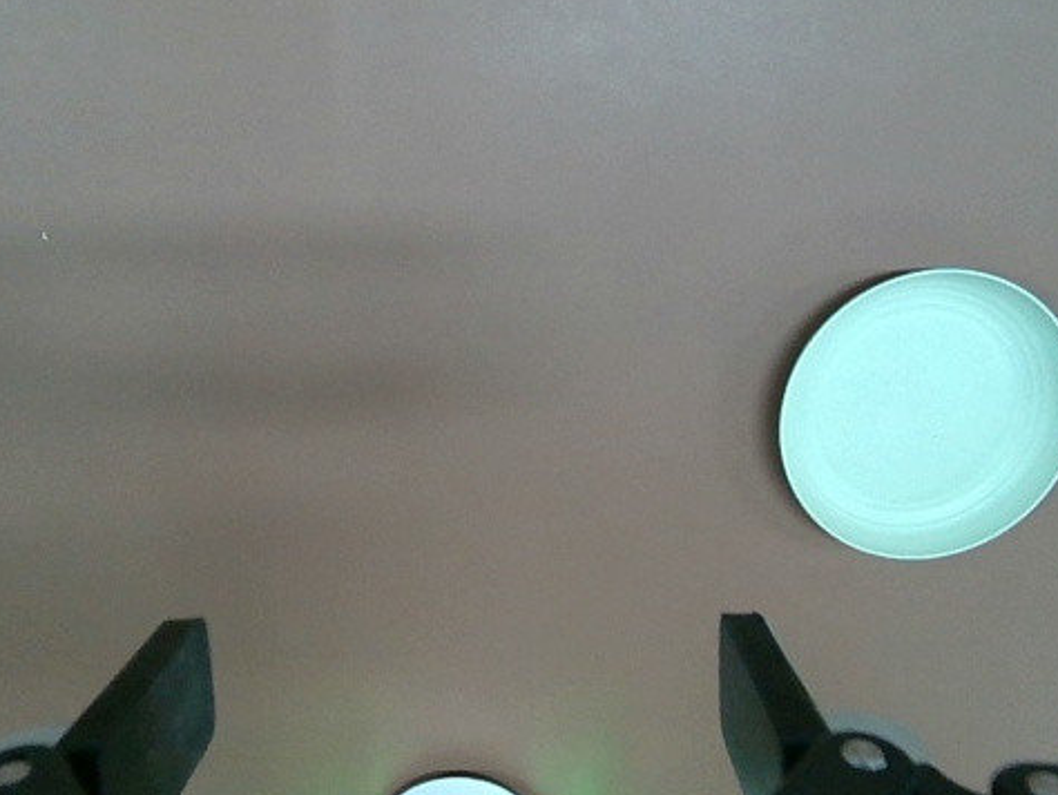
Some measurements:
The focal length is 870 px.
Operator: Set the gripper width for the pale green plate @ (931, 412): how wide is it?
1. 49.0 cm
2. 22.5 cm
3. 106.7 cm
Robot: 2
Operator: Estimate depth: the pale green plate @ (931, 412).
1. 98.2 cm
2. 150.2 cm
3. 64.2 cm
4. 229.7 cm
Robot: 3
